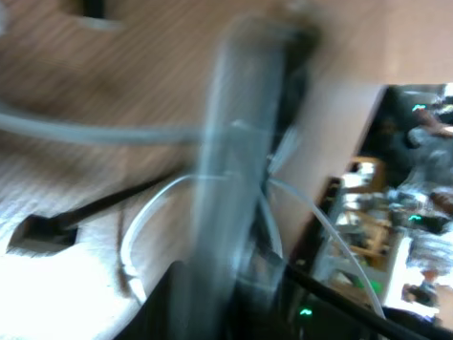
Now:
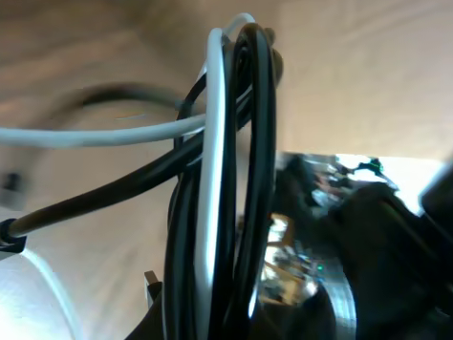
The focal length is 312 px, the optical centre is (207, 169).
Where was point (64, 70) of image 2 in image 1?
out of view
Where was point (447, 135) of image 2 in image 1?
out of view
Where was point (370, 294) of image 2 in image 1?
moved
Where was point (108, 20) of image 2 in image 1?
out of view
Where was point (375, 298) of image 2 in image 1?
moved
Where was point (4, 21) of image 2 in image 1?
out of view
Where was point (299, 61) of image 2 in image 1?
out of view
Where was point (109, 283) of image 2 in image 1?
hidden
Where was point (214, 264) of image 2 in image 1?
moved
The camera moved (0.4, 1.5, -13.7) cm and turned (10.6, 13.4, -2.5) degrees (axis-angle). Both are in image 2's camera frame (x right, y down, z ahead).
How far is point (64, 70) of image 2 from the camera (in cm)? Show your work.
In image 1: out of view, so can't triangulate
Estimated depth ≈ 22.3 cm
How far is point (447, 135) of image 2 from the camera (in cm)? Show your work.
In image 1: out of view, so can't triangulate
Estimated depth ≈ 71.6 cm
